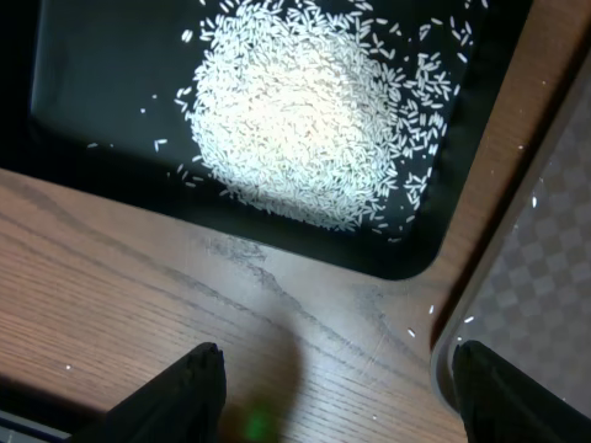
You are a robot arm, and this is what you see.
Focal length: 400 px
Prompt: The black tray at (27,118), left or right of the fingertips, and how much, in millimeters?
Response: About 190 millimeters to the left.

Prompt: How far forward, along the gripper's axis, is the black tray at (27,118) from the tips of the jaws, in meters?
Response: 0.176 meters ahead.

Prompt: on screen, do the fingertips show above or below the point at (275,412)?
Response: In the image, the fingertips are above the point at (275,412).

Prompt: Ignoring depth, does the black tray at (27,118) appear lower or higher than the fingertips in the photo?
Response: The black tray at (27,118) is higher in the photo.

